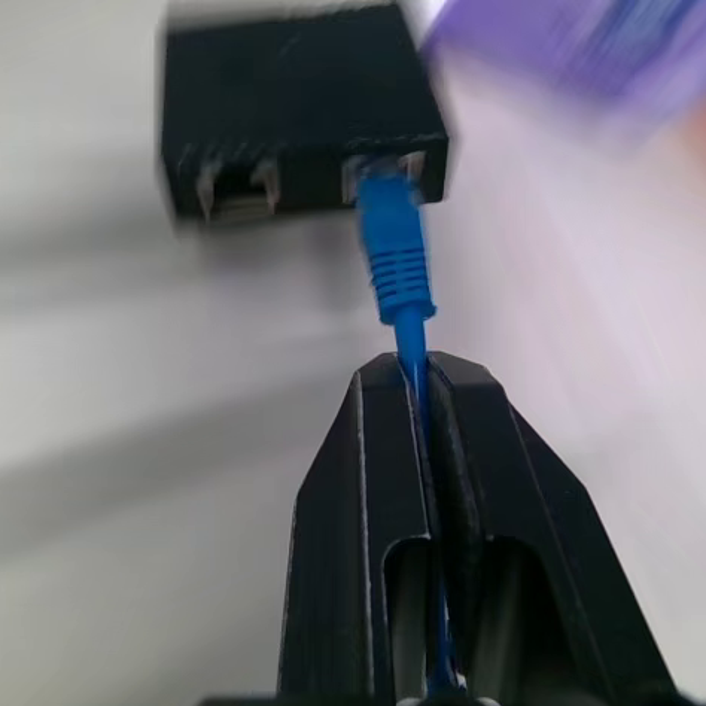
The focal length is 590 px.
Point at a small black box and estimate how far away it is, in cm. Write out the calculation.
Pixel: (277, 105)
Edge pixels: (163, 122), (435, 100)
Apparent size = sqrt((435 - 163)^2 + (122 - 100)^2) = 273 px
Physical size: about 5.2 cm
Depth = focal length * physical size / apparent size = 590 * 5.2 / 273 = 11.2 cm
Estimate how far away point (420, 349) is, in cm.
9.1
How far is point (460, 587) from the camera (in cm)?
6.5
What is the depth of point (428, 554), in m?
0.062
